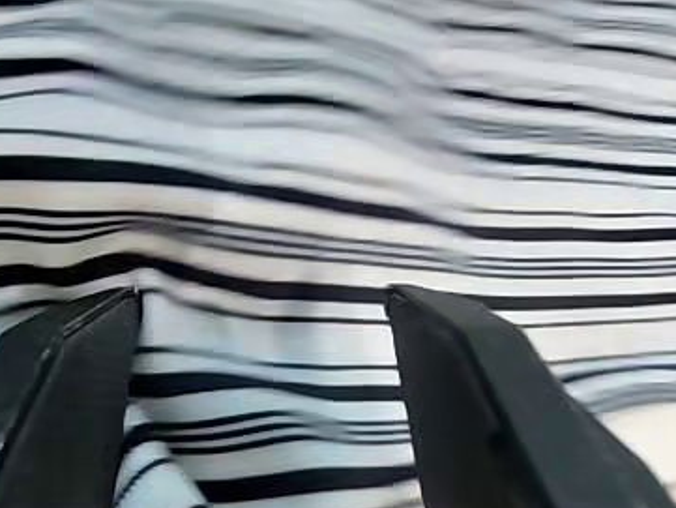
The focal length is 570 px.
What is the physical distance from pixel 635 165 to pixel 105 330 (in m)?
0.169

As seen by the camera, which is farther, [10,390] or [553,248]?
[553,248]

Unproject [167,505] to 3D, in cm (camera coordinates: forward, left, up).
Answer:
(8.2, 2.6, -3.8)

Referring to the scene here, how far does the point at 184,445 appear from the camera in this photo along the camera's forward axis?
9.5 cm

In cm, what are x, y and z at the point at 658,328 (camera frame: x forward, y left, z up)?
(16.8, -8.7, -2.1)

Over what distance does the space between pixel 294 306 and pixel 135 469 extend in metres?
0.046

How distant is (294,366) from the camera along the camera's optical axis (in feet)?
0.363

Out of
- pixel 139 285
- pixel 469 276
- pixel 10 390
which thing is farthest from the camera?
pixel 469 276

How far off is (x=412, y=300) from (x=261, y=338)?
38 millimetres

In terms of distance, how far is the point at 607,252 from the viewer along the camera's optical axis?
17.1cm

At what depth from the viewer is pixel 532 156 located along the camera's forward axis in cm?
17.1

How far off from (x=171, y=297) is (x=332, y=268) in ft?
0.116

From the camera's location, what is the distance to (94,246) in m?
0.100

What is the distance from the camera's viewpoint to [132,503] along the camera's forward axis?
80 mm

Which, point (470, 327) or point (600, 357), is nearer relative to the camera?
point (470, 327)

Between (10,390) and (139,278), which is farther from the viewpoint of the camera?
(139,278)

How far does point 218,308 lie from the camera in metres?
0.109

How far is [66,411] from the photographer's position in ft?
0.215

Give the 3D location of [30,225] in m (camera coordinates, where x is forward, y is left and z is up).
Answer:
(0.096, 0.054, 0.005)

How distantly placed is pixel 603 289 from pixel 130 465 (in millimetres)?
133

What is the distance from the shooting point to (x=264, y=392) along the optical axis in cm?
10.6

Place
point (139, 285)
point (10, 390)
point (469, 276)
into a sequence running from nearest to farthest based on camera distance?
point (10, 390), point (139, 285), point (469, 276)
